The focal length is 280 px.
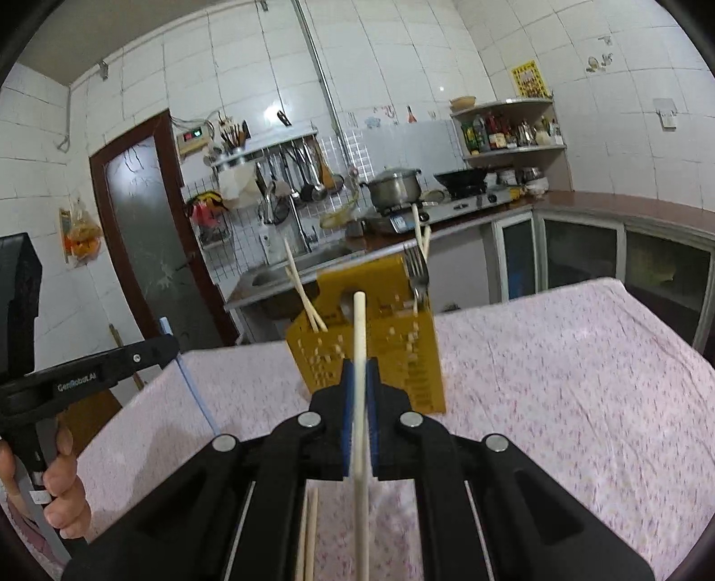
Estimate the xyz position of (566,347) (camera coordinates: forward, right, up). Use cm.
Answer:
(28.4, 27.6, -7.5)

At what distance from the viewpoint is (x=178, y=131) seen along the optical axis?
1138 millimetres

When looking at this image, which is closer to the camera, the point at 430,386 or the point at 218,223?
the point at 430,386

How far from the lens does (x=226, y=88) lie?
115.1 centimetres

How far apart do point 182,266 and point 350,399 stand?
1645 mm

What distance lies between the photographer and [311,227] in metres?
1.47

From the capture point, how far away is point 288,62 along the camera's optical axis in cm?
120.1

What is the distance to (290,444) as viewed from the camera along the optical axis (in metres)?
0.07

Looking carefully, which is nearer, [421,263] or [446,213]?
[421,263]

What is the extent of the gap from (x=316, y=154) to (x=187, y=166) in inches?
29.20

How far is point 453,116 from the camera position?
152.4 centimetres

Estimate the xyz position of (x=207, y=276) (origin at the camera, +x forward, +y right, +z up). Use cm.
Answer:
(142.7, -85.6, 8.4)

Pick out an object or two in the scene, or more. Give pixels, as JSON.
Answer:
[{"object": "pale wooden chopstick", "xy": [361, 403]}]

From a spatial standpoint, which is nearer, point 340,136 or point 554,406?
point 554,406

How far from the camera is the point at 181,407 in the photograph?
40.3 centimetres

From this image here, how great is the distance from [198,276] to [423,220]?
1.25 m

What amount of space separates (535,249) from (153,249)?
7.108 feet

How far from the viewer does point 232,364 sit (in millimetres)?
518
